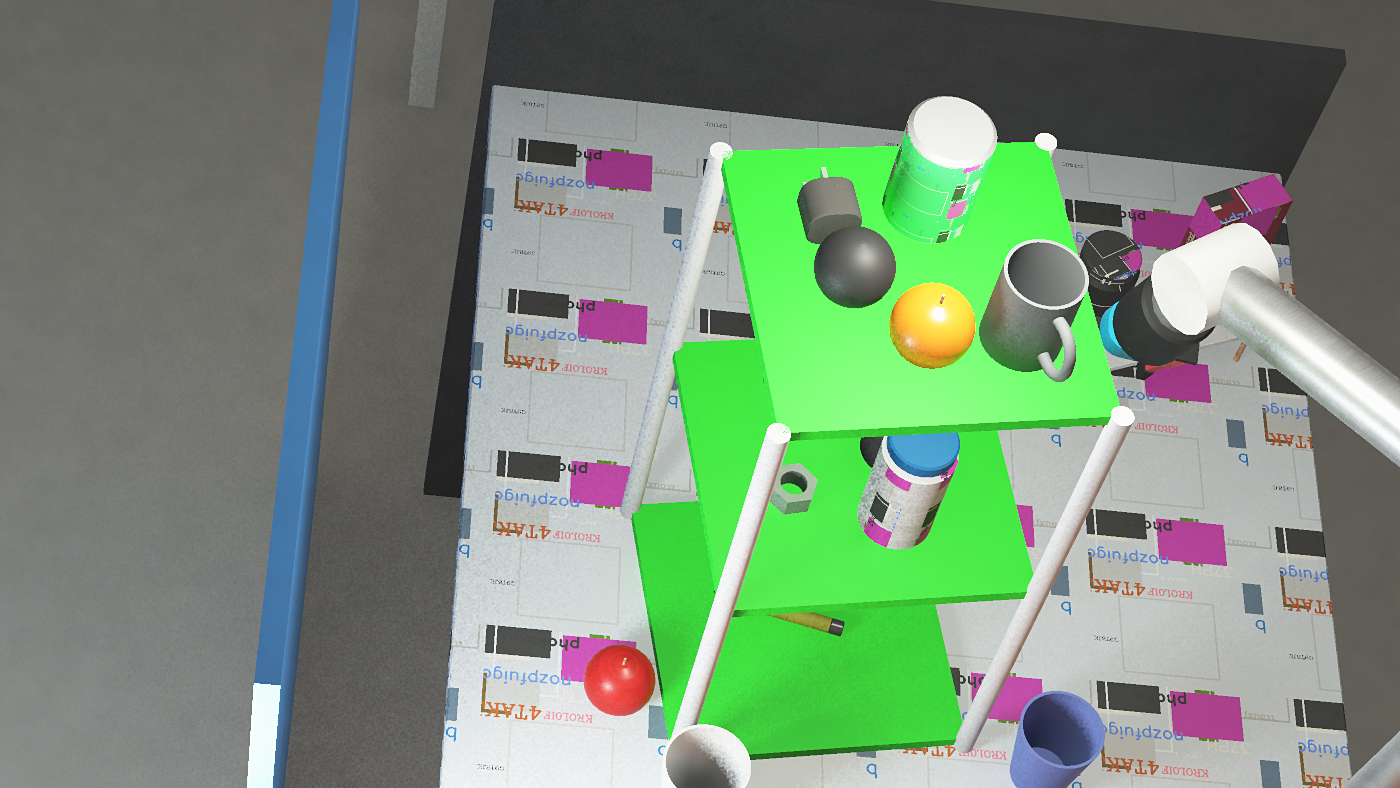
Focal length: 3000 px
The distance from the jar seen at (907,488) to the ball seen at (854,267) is 0.26 m.
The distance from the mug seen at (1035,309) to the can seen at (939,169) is 0.14 m.
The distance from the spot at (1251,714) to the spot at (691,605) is 0.56 m.
